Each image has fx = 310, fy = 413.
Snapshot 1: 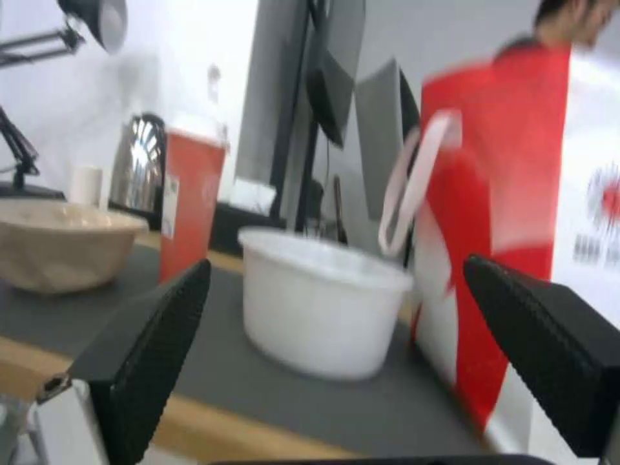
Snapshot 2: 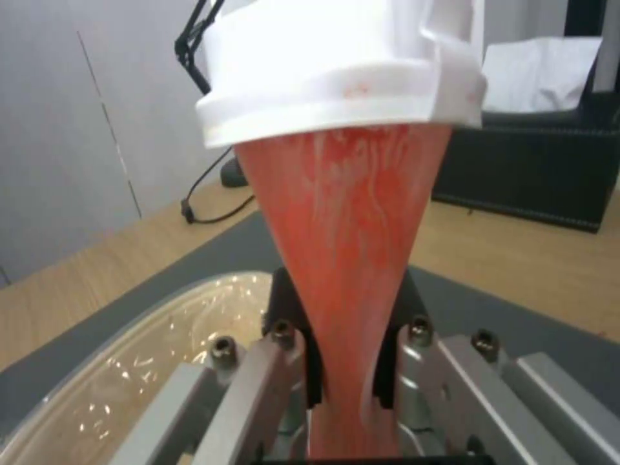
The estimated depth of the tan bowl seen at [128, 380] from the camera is 0.251 meters.
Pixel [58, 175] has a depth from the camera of 0.965 meters.
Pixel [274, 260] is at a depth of 0.445 meters.
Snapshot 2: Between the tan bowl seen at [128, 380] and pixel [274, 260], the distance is 0.224 meters.
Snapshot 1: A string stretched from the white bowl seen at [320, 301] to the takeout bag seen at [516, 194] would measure 0.195 meters.
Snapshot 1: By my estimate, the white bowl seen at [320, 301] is 0.324 meters from the camera.
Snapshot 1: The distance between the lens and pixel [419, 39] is 3.062 meters.
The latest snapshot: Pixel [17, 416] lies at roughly 0.319 meters from the camera.
